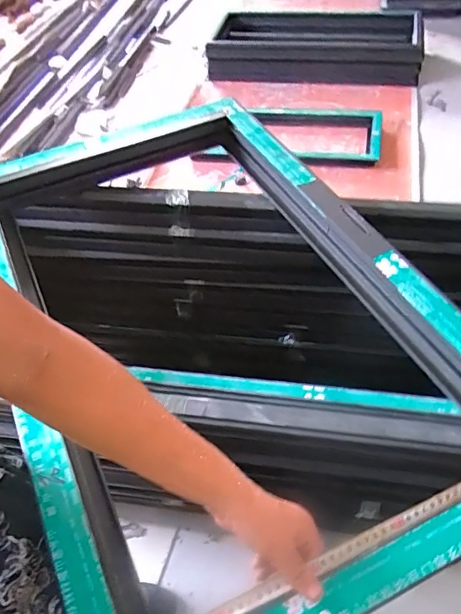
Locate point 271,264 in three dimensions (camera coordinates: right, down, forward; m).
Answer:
(0.091, -0.076, 1.041)

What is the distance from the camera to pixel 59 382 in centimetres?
37.9

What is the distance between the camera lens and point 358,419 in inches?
23.01

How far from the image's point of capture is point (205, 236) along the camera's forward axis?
1.029 metres

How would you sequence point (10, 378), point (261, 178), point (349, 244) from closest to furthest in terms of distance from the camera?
point (10, 378) < point (349, 244) < point (261, 178)

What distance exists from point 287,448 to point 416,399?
0.717ft

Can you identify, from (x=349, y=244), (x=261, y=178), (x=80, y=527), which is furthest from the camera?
(x=261, y=178)

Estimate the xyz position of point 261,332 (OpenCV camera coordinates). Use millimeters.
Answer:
(82, 82, 1206)

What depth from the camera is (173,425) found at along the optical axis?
396 millimetres

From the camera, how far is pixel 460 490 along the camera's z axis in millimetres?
438

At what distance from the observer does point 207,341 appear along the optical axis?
1265 millimetres

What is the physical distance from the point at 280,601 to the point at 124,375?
10.02 inches

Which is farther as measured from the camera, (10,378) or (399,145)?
(399,145)

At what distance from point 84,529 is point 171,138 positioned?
84.9cm

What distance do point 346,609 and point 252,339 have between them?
0.884m

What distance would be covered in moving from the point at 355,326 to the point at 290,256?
0.809ft

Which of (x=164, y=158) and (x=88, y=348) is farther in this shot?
(x=164, y=158)

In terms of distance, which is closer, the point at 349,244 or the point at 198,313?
the point at 349,244

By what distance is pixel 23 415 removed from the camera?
55.6 cm

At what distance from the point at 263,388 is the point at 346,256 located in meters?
0.260

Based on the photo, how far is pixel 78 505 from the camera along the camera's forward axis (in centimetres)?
46.8

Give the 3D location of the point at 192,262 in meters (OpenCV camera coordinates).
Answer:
(-0.084, -0.081, 1.080)

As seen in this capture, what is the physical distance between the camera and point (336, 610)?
37.1 centimetres
